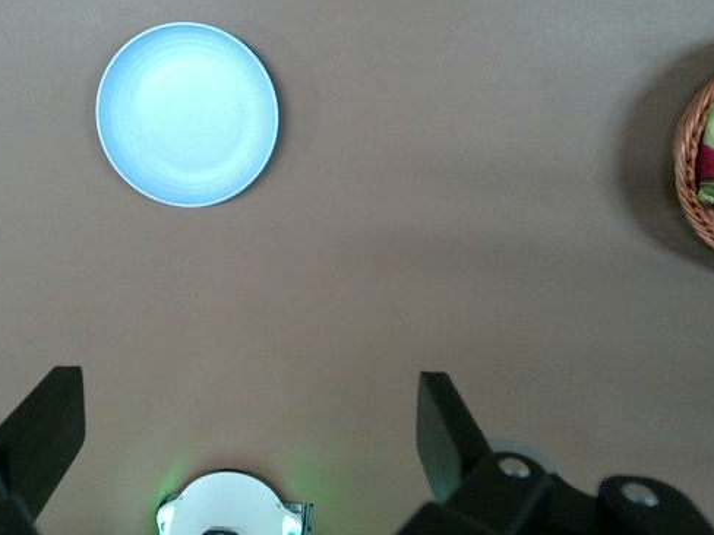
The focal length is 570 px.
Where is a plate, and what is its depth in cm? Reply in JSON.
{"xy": [186, 95], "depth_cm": 62.5}
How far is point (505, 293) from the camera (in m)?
0.670
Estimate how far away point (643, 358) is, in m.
0.682
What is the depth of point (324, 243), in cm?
66.4
